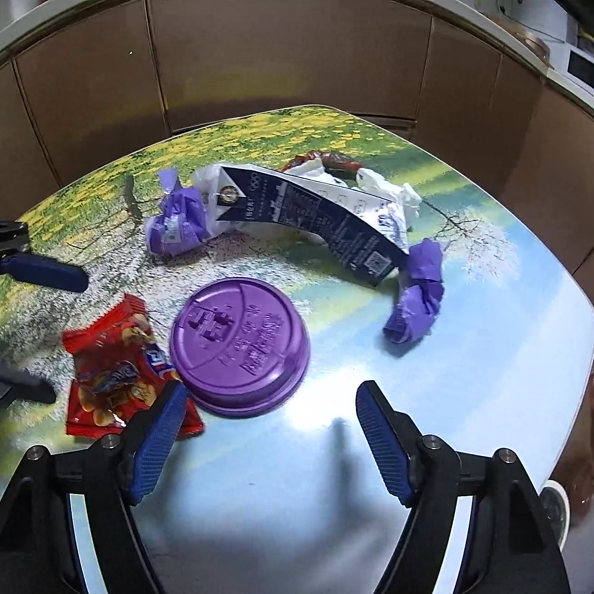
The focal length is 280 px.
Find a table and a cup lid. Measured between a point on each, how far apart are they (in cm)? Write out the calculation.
Table: at (494, 411), depth ≈ 13.4 cm
Cup lid: at (240, 346), depth ≈ 14.7 cm
Offset across the image ≈ 17.0 cm
Depth offset = 14.7 - 13.4 = 1.3 cm
Straight-line distance = √(offset across the image² + depth offset²) = √(17.0² + 1.3²) = 17.0 cm
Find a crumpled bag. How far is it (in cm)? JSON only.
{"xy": [177, 219], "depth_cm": 18.3}
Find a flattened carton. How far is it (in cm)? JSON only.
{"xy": [324, 219], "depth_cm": 17.2}
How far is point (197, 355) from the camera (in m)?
0.15
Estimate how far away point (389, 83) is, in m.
0.43
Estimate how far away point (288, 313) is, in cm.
15.6
